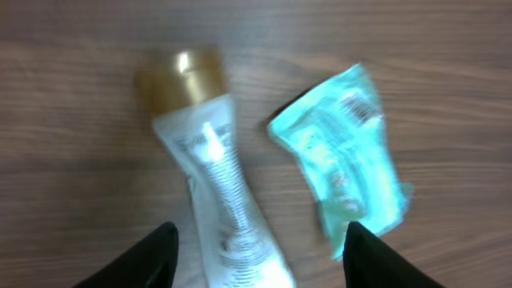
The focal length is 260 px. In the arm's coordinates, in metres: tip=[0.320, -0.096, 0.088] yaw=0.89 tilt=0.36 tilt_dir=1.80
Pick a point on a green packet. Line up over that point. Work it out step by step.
Green packet: pixel (328, 128)
Going straight down, the gripper lands at: (225, 168)
Offset right in the picture ≈ 0.071 m
Offset up in the picture ≈ 0.030 m
Picture right, in the arm's axes = (cos(yaw), sin(yaw)) = (cos(0.89), sin(0.89)) = (0.629, 0.777)
Picture up, in the arm's axes = (-sin(yaw), cos(yaw)) = (-0.777, 0.629)
Move = offset right × picture right + offset up × picture up = 0.071 × (0.629, 0.777) + 0.030 × (-0.777, 0.629) = (0.021, 0.074) m
Goal = tip + move = (0.320, -0.096) + (0.021, 0.074) = (0.341, -0.022) m
Length of the move = √(0.021² + 0.074²) = 0.077 m
Lined up to begin with (within 0.02 m)? 0.077 ≥ 0.02, so no
